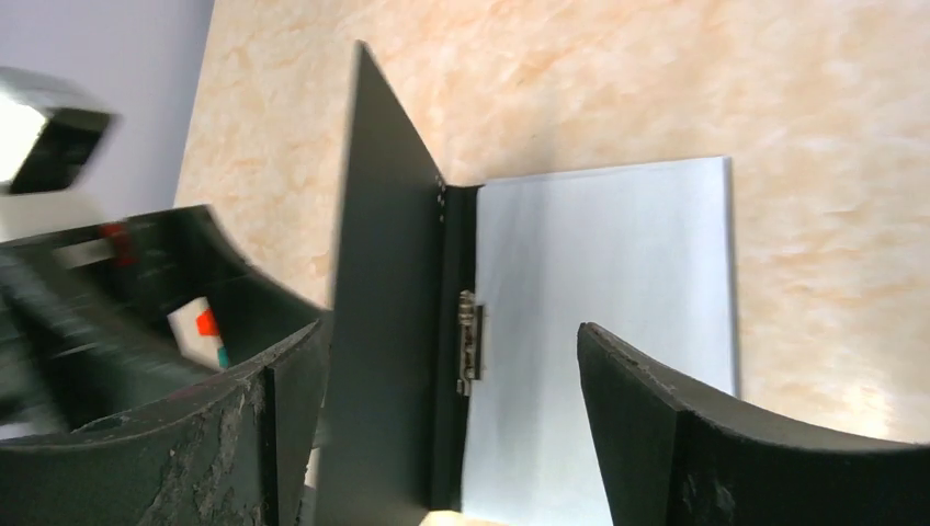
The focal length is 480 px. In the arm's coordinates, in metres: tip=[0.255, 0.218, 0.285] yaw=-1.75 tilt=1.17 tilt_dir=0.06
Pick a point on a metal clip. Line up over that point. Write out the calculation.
Metal clip: at (469, 311)
Where the gripper would land: (616, 362)
Gap right in the picture ≈ -0.133 m
Gap up in the picture ≈ 0.048 m
Picture right, in the arm's axes = (cos(yaw), sin(yaw)) = (cos(-1.75), sin(-1.75)) = (-0.178, -0.984)
Picture up, in the arm's axes = (-sin(yaw), cos(yaw)) = (0.984, -0.178)
Move = gap right × picture right + gap up × picture up = -0.133 × (-0.178, -0.984) + 0.048 × (0.984, -0.178) = (0.071, 0.122) m
Target = tip + move = (0.255, 0.218) + (0.071, 0.122) = (0.326, 0.340) m
Length of the move = √(0.071² + 0.122²) = 0.141 m
Already lined up (within 0.02 m)? 0.141 ≥ 0.02, so no
